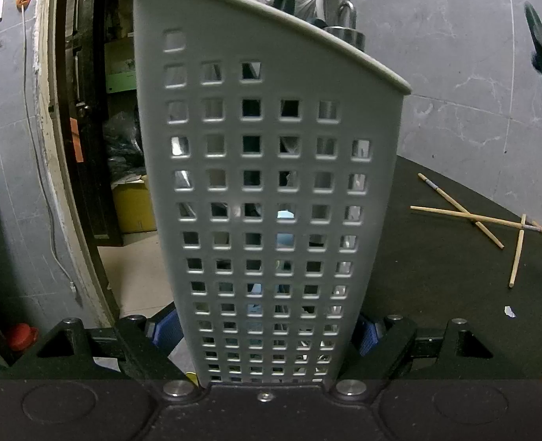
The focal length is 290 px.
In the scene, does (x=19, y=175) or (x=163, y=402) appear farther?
(x=19, y=175)

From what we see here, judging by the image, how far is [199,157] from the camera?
71 millimetres

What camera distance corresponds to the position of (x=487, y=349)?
2.53 inches

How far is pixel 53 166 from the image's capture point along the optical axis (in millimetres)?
680

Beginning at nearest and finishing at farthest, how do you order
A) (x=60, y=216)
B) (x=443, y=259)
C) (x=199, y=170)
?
1. (x=199, y=170)
2. (x=443, y=259)
3. (x=60, y=216)

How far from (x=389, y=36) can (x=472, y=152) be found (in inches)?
13.43

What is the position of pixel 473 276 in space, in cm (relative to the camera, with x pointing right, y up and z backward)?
(18.7, -4.9, -22.0)

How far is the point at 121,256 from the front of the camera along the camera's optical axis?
149.9 centimetres

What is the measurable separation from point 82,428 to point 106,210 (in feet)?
5.63

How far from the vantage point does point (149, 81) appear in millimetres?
61

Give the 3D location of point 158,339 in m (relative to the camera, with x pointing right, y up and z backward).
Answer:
(-0.041, -0.043, -0.095)

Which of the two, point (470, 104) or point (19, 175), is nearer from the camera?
point (470, 104)

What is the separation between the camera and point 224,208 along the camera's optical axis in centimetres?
7.7

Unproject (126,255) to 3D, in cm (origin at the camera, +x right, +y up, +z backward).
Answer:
(-81.9, -19.3, -151.0)

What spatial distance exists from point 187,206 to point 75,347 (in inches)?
2.20

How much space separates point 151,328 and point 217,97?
82mm

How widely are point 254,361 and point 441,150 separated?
1.822ft

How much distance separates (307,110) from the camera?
65 mm

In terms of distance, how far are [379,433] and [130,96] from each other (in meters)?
2.08

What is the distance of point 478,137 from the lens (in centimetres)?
40.4

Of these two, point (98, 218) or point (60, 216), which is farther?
point (98, 218)

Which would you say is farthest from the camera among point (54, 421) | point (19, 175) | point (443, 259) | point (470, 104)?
point (19, 175)

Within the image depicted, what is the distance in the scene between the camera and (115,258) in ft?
4.85
